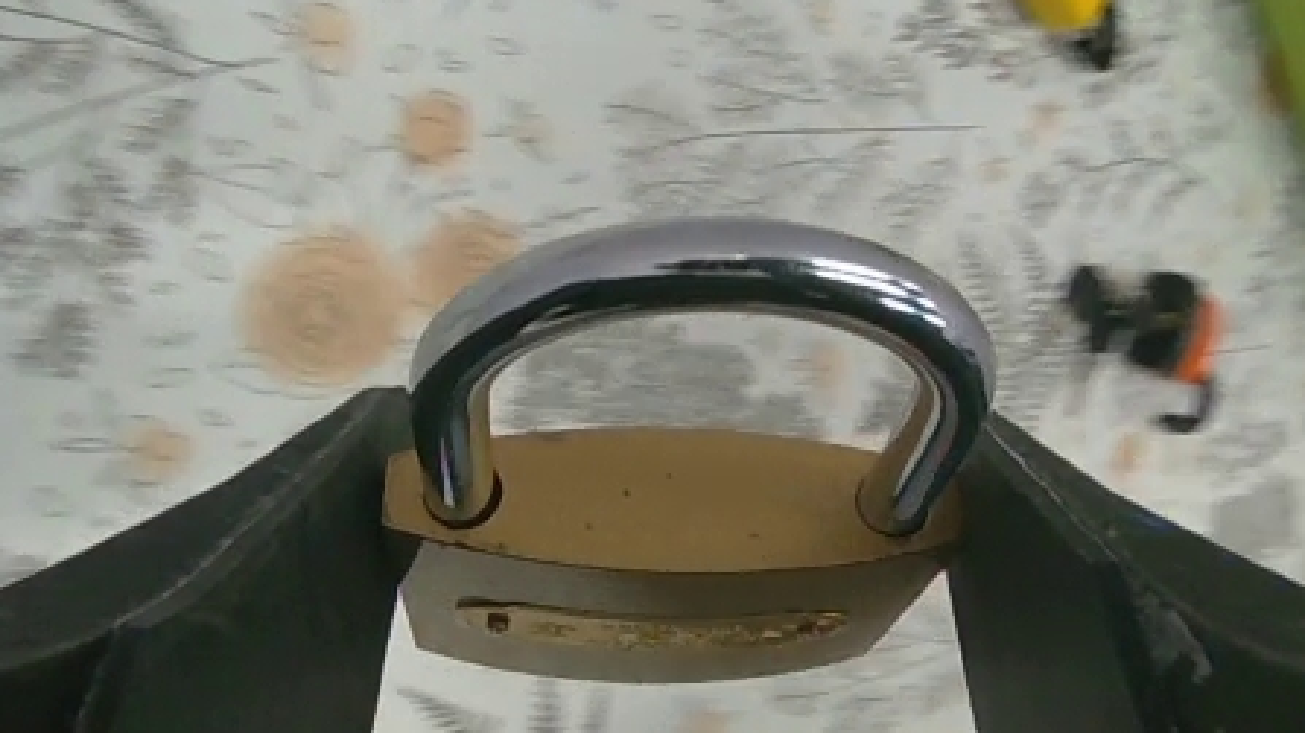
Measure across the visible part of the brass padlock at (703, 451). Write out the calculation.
Physical size ≈ 5.8 cm
Edges: (416, 451), (967, 451)
Size in pixels = 967 - 416 = 551 px
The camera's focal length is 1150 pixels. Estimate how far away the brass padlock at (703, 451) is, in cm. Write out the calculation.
Depth = focal length × physical size / size in pixels = 1150 × 5.8 / 551 = 12.1 cm
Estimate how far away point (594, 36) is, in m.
0.329
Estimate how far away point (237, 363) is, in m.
0.278
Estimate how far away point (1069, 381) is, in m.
0.494
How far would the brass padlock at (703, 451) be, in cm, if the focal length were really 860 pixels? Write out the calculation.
Depth = focal length × physical size / size in pixels = 860 × 5.8 / 551 = 9.1 cm
